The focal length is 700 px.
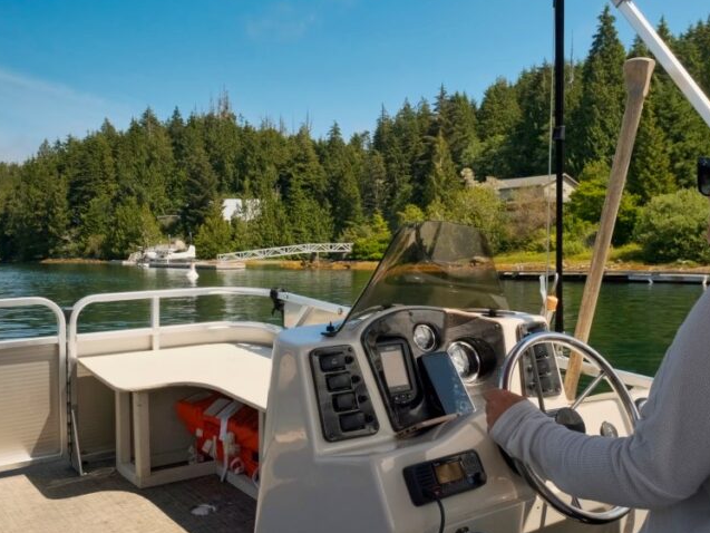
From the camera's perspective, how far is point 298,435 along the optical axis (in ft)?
5.27

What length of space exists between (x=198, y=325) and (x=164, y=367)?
2.43 ft

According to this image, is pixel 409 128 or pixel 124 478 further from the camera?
pixel 409 128

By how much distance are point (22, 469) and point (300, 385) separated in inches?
107

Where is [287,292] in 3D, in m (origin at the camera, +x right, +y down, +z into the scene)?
(-0.40, 0.15, 4.08)

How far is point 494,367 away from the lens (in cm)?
194

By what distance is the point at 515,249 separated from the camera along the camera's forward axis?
110 feet

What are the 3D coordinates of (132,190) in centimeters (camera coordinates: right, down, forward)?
(-2387, -817, 7434)

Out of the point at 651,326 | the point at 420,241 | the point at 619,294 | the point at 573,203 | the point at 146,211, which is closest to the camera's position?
the point at 420,241

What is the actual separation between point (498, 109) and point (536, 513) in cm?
7324

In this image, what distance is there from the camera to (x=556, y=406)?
1.92m

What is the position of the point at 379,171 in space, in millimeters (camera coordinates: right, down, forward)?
(2409, -9422, 68874)

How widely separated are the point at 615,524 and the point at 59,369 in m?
2.97

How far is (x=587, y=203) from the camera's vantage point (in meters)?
43.7

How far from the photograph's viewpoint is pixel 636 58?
262cm

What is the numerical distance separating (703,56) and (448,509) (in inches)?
2500

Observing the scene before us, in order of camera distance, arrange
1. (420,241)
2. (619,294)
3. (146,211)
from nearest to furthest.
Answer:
(420,241) → (619,294) → (146,211)

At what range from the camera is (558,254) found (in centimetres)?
301

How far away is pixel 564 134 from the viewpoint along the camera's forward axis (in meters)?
2.84

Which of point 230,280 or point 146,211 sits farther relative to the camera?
point 146,211

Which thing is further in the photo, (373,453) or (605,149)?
(605,149)

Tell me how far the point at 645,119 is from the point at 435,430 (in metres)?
51.4

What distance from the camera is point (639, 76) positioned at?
8.62ft
